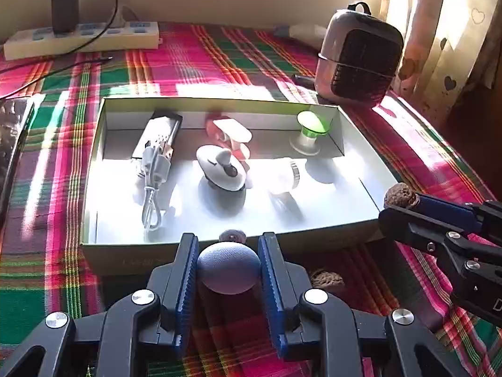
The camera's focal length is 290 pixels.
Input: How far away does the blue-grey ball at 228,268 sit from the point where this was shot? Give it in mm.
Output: Approximately 105 millimeters.
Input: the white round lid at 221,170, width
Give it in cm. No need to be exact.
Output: Somewhere near 3 centimeters.
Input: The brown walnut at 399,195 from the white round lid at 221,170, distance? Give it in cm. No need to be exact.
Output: The distance is about 12 centimeters.
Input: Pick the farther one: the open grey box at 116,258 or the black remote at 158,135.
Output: Farther: the black remote
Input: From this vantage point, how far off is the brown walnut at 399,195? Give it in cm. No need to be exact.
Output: Somewhere near 15 centimeters.
